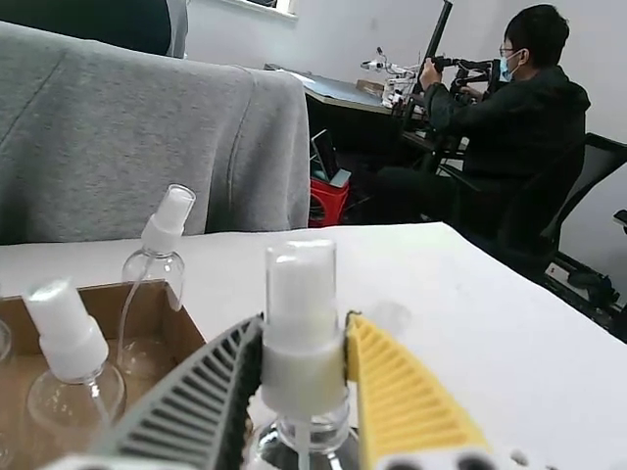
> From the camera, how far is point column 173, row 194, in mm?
292 mm or so.
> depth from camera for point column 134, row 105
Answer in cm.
47.5 cm from the camera.
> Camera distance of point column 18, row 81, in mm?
Its depth is about 417 mm.
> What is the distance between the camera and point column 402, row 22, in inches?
Its depth is about 118.7 in.
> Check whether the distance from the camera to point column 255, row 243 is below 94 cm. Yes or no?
yes
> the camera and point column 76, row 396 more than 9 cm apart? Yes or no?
yes
